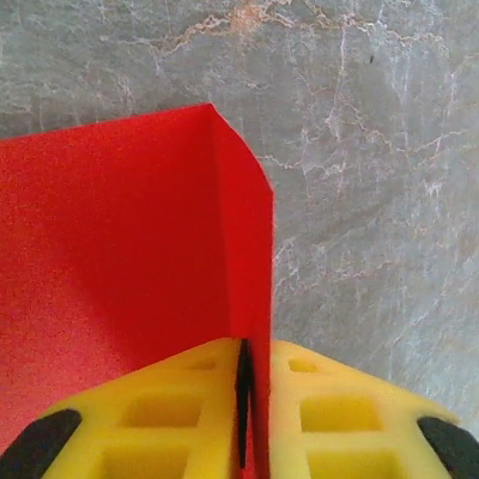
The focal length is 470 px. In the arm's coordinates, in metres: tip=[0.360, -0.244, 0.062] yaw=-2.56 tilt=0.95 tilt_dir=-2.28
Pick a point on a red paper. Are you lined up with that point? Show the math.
Red paper: at (47, 264)
Where the gripper would land if lowered straight down: (117, 307)
Offset right in the image ≈ -0.017 m
Offset up in the image ≈ 0.016 m
Image right, in the arm's axes = (cos(yaw), sin(yaw)) = (cos(-2.56), sin(-2.56)) = (-0.836, -0.549)
Image up, in the arm's axes = (-sin(yaw), cos(yaw)) = (0.549, -0.836)
Move = offset right × image right + offset up × image up = -0.017 × (-0.836, -0.549) + 0.016 × (0.549, -0.836) = (0.023, -0.004) m
New position = tip + move = (0.360, -0.244) + (0.023, -0.004) = (0.383, -0.248) m
Distance to move = √(0.023² + (-0.004)²) = 0.023 m
Lined up (within 0.02 m)? 0.023 ≥ 0.02, so no
